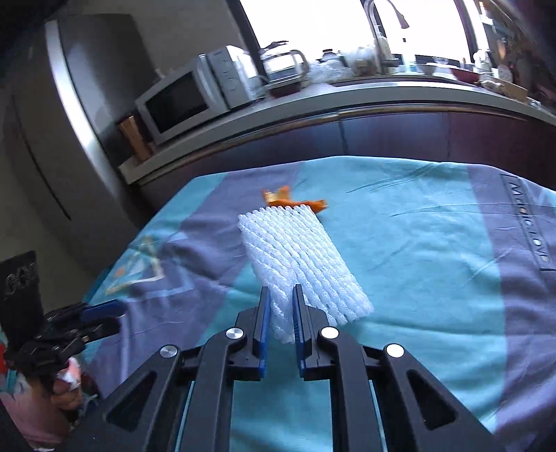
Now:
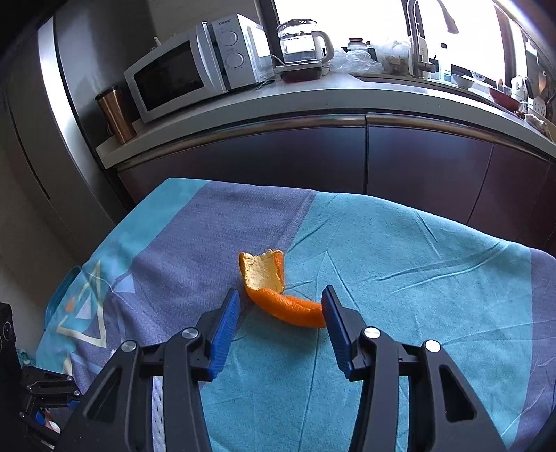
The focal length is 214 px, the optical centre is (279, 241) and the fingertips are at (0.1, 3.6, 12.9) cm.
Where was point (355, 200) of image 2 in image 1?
[329, 159]
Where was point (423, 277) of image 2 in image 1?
[375, 188]
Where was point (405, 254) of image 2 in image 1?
[363, 179]
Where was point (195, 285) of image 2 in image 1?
[234, 220]
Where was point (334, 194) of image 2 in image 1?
[316, 159]
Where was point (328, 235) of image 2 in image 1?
[314, 179]
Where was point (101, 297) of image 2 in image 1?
[155, 251]
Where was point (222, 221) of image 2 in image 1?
[245, 188]
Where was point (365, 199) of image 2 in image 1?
[336, 157]
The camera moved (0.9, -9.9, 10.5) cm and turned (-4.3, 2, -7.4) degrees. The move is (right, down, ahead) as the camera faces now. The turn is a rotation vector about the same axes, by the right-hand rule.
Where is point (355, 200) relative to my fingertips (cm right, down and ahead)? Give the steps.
Same point in image 1: (329, 159)
Lens distortion: too large to triangulate
Depth by eye: about 19.8 cm
Right of the camera: about 7.4 cm
Down from the camera: about -4.0 cm
Offset = (right, down, depth) - fingertips = (7.4, -4.0, 19.8) - (0.1, 3.6, 12.9) = (7.3, -7.6, 6.9) cm
Between the fingers? no
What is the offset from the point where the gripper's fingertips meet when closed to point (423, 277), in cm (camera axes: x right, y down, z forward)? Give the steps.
Same point in image 1: (375, 188)
Lens distortion: too large to triangulate
Depth by eye: about 13.8 cm
Right of the camera: about 11.2 cm
Down from the camera: about 2.9 cm
Offset = (right, down, depth) - fingertips = (11.2, 2.9, 13.8) - (0.1, 3.6, 12.9) = (11.1, -0.7, 0.9) cm
Between the fingers? no
